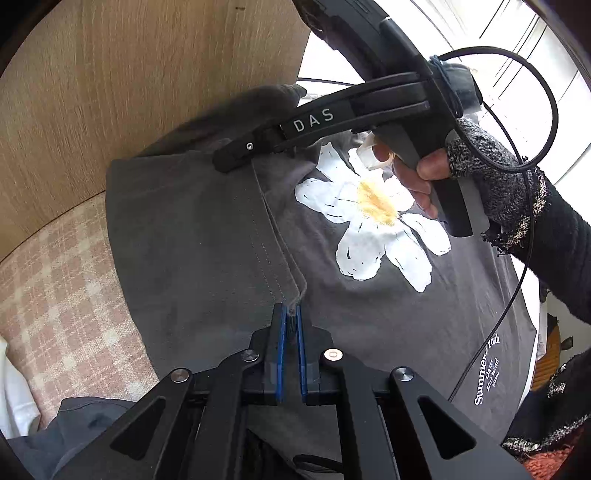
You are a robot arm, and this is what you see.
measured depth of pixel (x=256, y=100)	18 centimetres
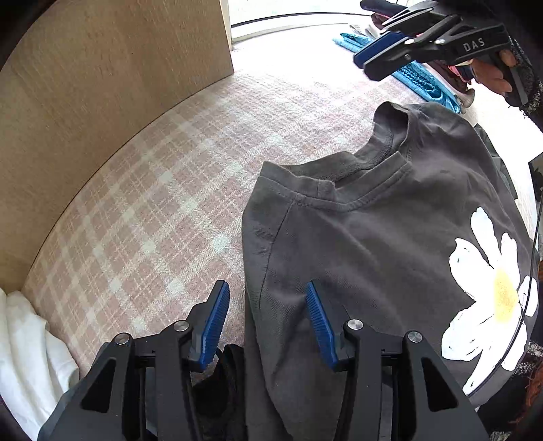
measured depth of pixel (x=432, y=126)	17 centimetres
